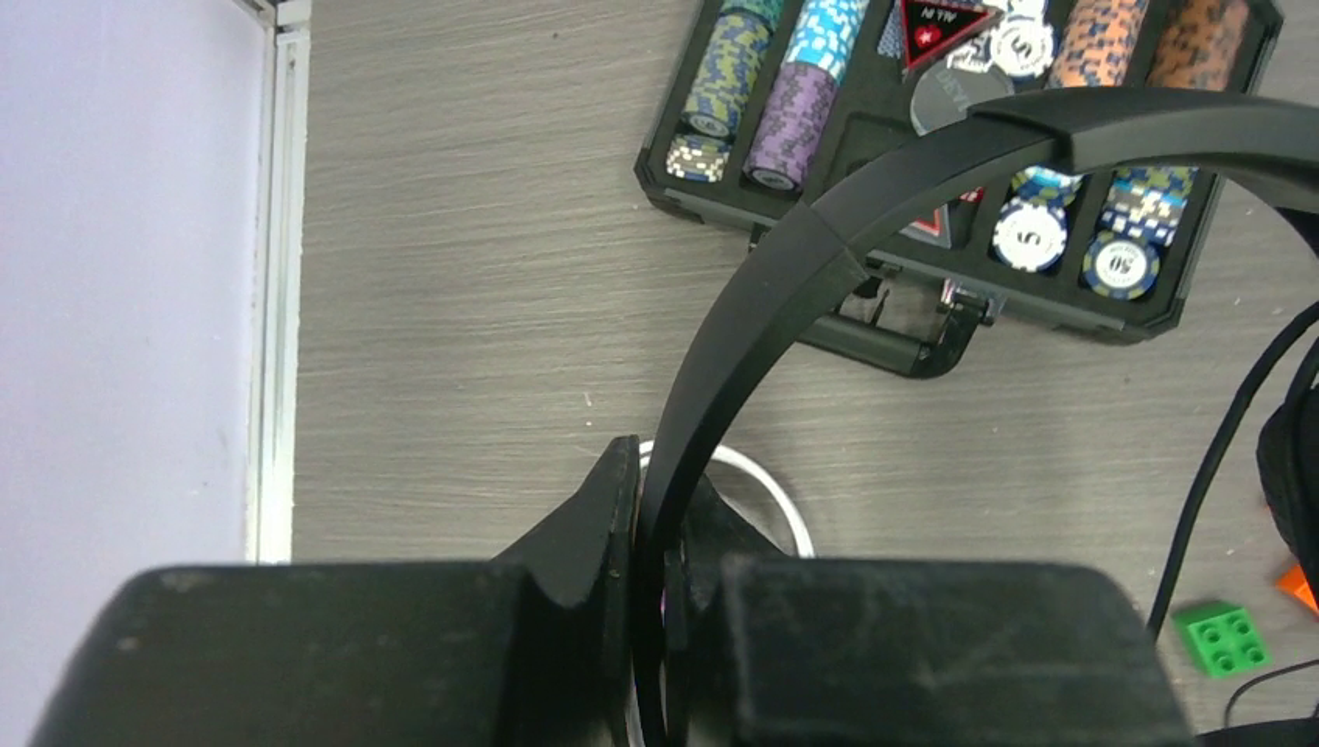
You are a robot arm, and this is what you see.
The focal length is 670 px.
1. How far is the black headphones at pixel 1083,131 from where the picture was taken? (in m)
0.074 meters.
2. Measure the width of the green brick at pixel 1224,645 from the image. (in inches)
1.4 inches.
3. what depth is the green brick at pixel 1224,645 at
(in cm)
38.3 centimeters.
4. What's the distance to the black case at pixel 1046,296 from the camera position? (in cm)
38.6 centimeters.
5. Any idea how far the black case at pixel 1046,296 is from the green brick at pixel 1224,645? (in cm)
22.5 centimeters.
